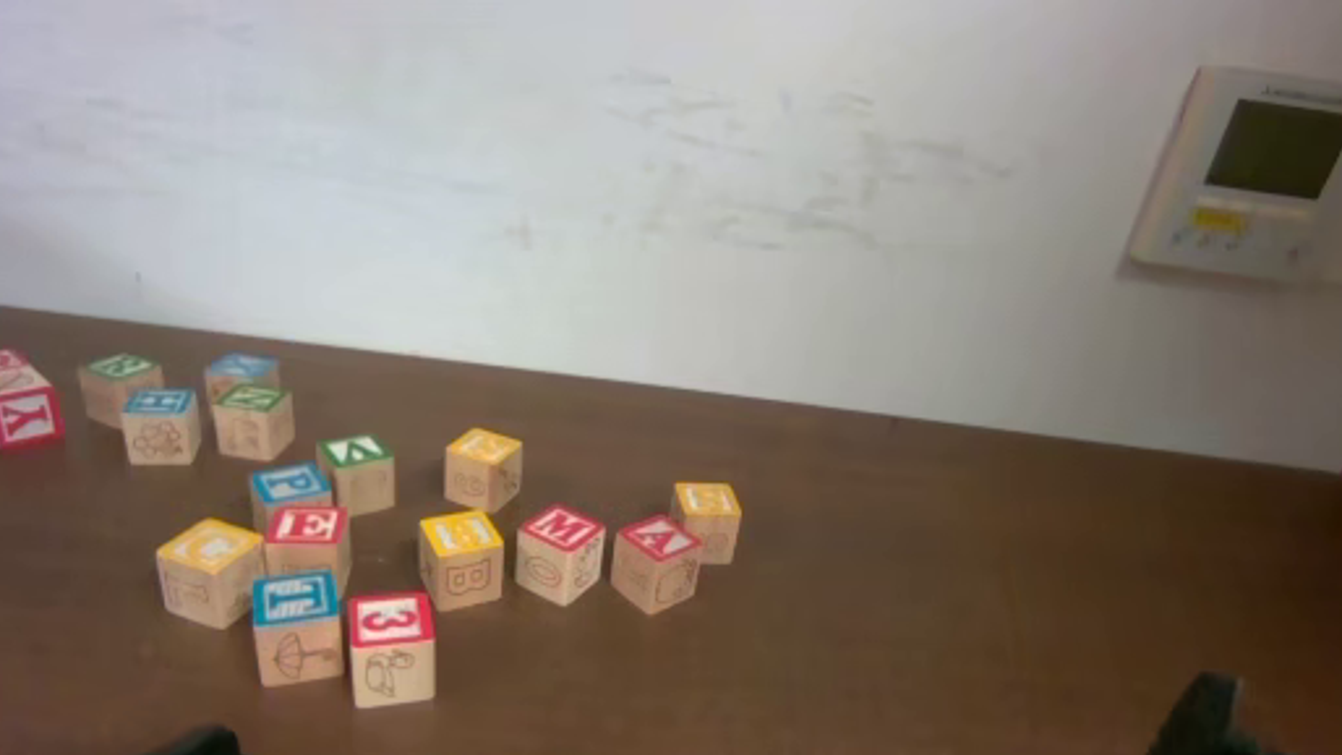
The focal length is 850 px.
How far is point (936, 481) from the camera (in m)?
0.56
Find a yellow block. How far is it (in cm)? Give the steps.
Pixel: (458, 534)
Edge pixels: (428, 539), (493, 527)
Span in the image = √((493 − 428)² + (539 − 527)²) = 66 px
Physical span ≈ 2.9 cm
Distance = focal length × physical span ÷ span in the image = 850 × 2.9 ÷ 66 = 37.3 cm
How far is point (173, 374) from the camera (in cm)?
54.3
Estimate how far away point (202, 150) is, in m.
0.55
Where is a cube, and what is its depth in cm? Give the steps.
Pixel: (562, 536)
Edge pixels: (540, 596), (577, 513)
Span in the image = √((577 − 540)² + (596 − 513)²) = 91 px
Physical span ≈ 4.3 cm
Distance = focal length × physical span ÷ span in the image = 850 × 4.3 ÷ 91 = 40.2 cm
